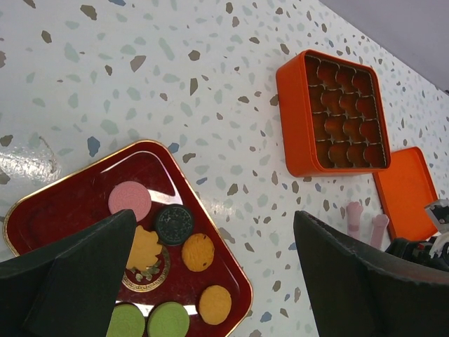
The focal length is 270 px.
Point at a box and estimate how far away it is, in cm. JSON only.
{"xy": [340, 112], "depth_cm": 44.0}
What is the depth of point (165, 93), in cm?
34.1
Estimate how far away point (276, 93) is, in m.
0.434
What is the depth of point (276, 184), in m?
0.403
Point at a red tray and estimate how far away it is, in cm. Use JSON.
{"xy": [66, 207], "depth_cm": 26.8}
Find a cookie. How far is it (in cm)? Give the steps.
Position in the image: (198, 251)
Opposite edges: (197, 233), (197, 272)
Apparent size = 272 − 233 = 39 px
Physical size ≈ 4.4 cm
Distance from the camera = focal length × physical size / apparent size = 270 × 4.4 / 39 = 30.5 cm
